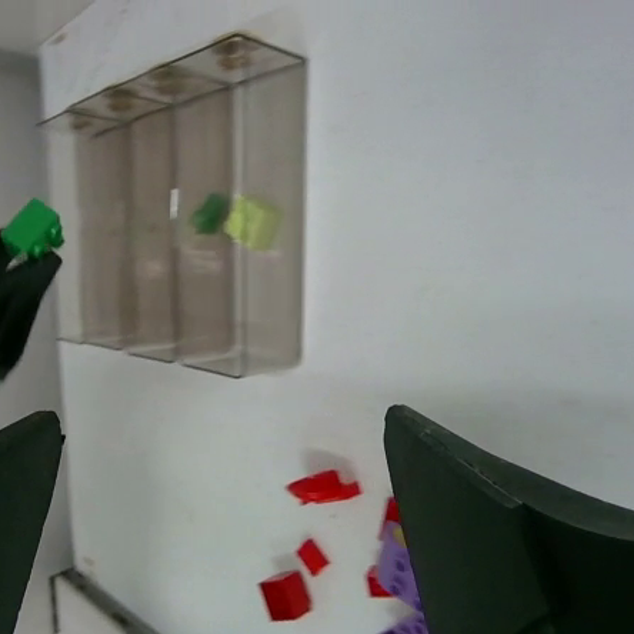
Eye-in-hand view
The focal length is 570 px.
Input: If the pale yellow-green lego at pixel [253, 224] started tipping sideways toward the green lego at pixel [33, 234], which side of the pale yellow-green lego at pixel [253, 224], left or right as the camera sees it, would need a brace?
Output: Left
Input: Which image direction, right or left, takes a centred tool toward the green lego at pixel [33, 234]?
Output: Left
